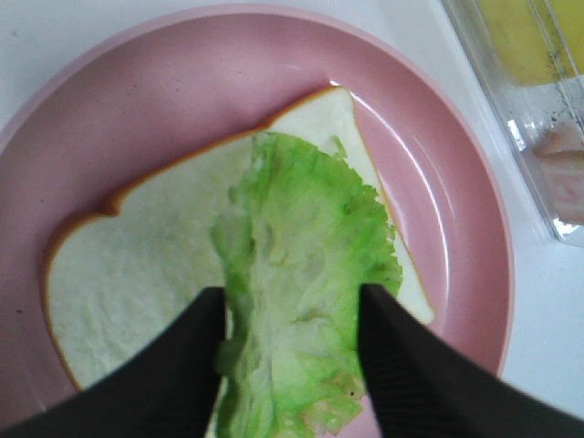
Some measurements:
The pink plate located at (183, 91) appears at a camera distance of 17 cm.
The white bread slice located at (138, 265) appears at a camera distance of 15 cm.
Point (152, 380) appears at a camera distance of 7 cm.
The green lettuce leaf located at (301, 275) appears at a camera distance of 17 cm.
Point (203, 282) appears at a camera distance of 15 cm.
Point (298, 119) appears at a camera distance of 17 cm.
